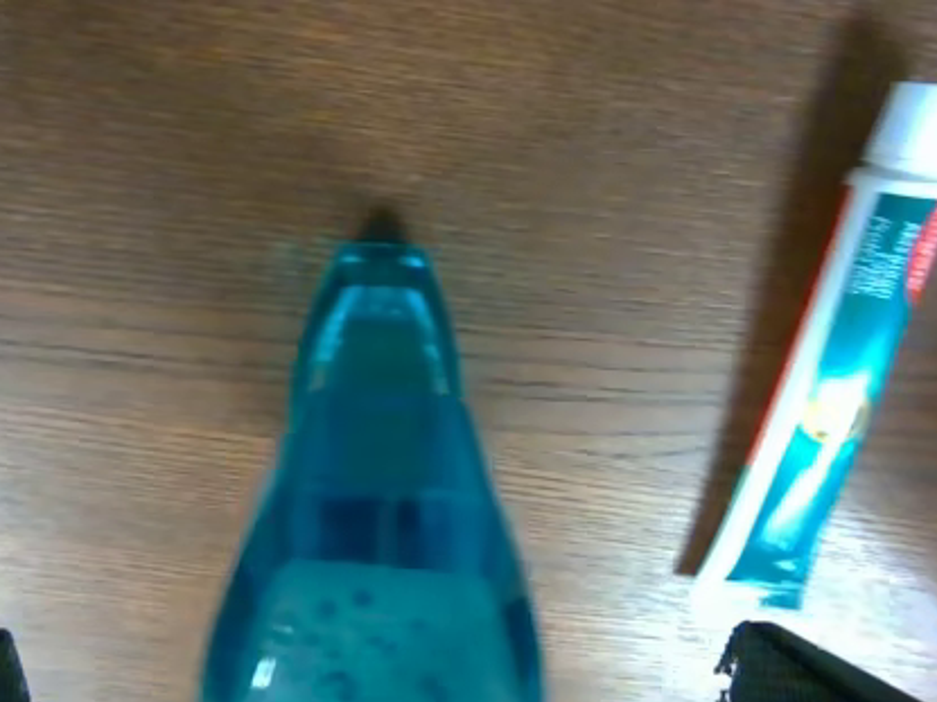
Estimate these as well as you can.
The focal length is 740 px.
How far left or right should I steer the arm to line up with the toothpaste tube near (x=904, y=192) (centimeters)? 11.5 cm to the right
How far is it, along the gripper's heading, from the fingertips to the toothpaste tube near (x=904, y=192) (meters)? 0.094 m
